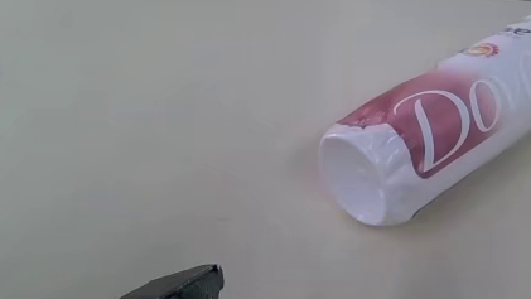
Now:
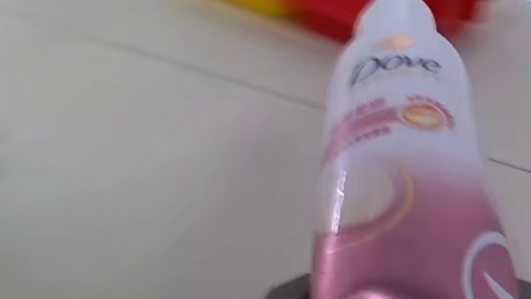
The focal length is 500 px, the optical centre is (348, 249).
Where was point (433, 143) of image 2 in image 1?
moved
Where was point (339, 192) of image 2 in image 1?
moved
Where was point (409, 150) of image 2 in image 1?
moved
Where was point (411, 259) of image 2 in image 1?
moved
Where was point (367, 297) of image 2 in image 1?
moved
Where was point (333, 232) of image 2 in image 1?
moved
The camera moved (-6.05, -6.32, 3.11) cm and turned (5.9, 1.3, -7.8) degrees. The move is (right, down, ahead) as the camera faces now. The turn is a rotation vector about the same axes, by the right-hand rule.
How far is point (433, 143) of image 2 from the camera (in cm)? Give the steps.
In image 1: it moved, so can't triangulate
Depth ≈ 9.2 cm
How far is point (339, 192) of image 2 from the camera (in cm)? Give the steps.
In image 1: it moved, so can't triangulate
Depth ≈ 8.8 cm
